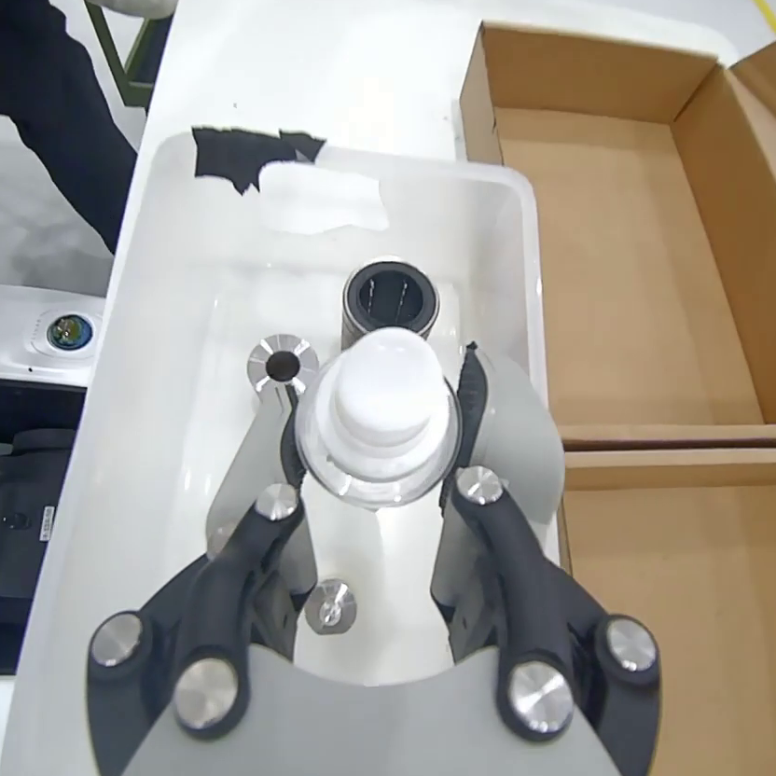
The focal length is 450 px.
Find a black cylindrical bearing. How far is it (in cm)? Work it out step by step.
Position in the image: (389, 300)
Opposite edges: (343, 307), (435, 293)
Span in pixels = √((435 − 343)² + (307 − 293)²) = 93 px
Physical span ≈ 4.9 cm
Depth = focal length × physical span / span in pixels = 450 × 4.9 / 93 = 23.7 cm
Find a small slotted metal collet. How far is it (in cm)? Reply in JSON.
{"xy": [281, 365], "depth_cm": 23.9}
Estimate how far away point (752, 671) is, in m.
0.253
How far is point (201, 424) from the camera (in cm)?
27.1
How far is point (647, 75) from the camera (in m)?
0.356
